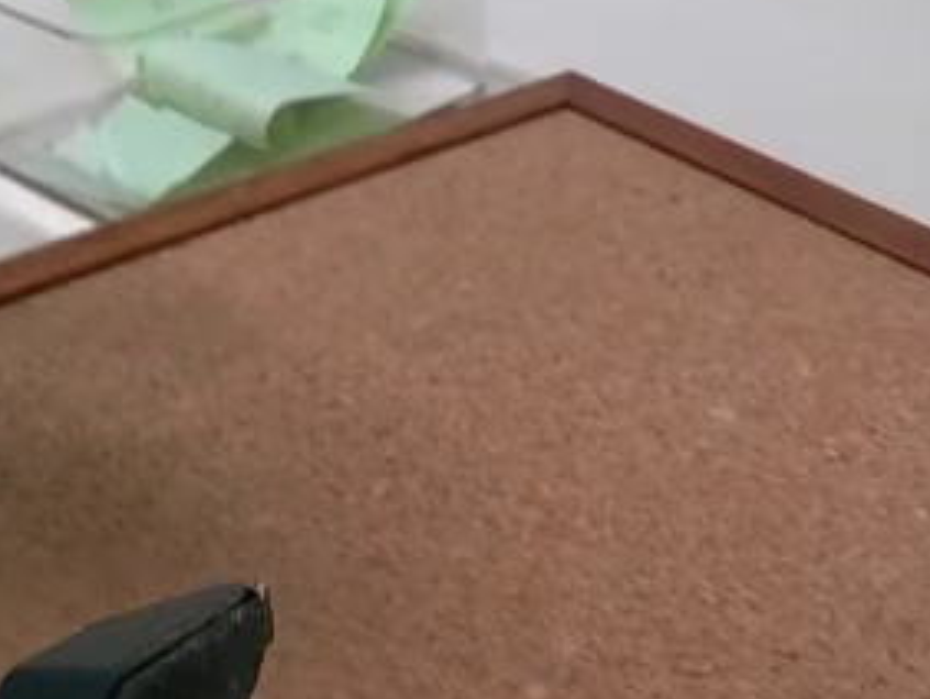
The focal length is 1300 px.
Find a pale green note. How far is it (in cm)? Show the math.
Position in the image: (140, 143)
Edge pixels: (124, 188), (159, 106)
Size in pixels = sqrt((159 - 124)^2 + (188 - 106)^2) = 89 px
True size: about 2.7 cm
Distance from the camera = focal length * true size / size in pixels = 1300 * 2.7 / 89 = 39.4 cm
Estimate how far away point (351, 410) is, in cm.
27.4
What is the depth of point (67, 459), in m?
0.260
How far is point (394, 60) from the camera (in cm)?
42.2
